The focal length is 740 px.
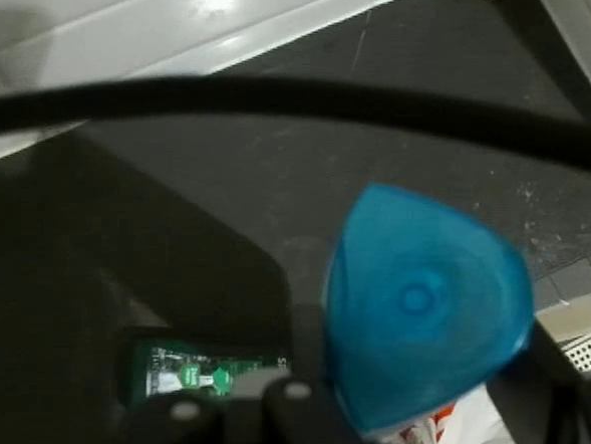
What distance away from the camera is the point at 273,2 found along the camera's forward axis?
0.437 m

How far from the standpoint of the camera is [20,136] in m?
0.443

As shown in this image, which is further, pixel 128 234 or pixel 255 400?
pixel 128 234

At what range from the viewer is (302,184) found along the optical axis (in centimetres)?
46.8

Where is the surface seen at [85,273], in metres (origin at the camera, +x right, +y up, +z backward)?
(-0.128, -0.032, -0.445)

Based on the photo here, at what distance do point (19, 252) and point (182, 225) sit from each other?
0.100 metres

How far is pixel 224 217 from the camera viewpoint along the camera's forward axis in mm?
459

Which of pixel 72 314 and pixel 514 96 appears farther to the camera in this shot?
pixel 514 96

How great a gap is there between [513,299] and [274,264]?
1.020 feet

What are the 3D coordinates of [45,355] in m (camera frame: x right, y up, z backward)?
(-0.150, -0.080, -0.432)

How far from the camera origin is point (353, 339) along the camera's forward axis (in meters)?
0.150

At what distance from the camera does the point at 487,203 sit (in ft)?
1.555

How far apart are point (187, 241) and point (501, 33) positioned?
0.822 ft

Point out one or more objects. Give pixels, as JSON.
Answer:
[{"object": "black cable", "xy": [278, 99]}]

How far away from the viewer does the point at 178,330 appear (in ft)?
1.444

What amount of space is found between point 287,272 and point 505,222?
143 mm

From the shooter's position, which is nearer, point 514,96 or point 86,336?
point 86,336

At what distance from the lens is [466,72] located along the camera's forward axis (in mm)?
495
